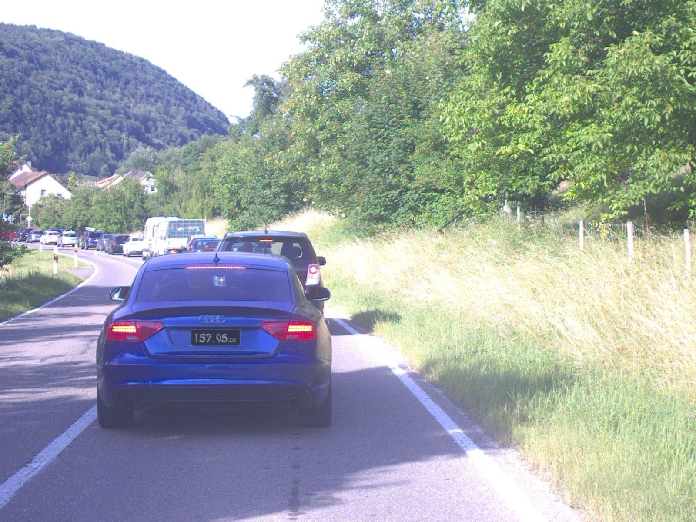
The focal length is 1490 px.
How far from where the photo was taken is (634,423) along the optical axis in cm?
1104

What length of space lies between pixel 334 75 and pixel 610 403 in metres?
50.4

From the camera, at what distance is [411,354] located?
1951 centimetres

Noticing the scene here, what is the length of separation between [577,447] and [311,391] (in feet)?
6.41

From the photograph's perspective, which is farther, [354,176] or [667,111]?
[354,176]

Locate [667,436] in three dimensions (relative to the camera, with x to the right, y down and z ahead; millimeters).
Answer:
(2055, 1125, 9608)

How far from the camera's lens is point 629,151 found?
27.4 m

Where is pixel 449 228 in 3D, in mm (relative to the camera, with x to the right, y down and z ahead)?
(3118, -1007, 45802)

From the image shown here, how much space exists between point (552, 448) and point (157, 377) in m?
2.84

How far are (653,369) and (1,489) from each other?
23.0 ft

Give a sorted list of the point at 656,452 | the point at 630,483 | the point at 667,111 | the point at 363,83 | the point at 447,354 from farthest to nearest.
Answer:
the point at 363,83, the point at 667,111, the point at 447,354, the point at 656,452, the point at 630,483

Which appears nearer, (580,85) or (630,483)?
(630,483)

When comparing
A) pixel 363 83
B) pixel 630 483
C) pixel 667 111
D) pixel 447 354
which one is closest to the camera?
pixel 630 483

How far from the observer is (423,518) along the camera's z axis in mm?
8141

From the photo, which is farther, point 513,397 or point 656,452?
point 513,397

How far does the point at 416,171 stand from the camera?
52.8 meters

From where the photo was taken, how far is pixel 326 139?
2524 inches

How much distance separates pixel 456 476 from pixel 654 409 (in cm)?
229

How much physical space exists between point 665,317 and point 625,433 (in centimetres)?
605

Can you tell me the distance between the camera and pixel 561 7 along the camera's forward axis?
90.3ft

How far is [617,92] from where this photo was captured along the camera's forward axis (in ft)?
88.7

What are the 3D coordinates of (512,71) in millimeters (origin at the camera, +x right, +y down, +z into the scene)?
(3280, -3737, 29662)

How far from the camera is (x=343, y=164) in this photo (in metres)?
60.6
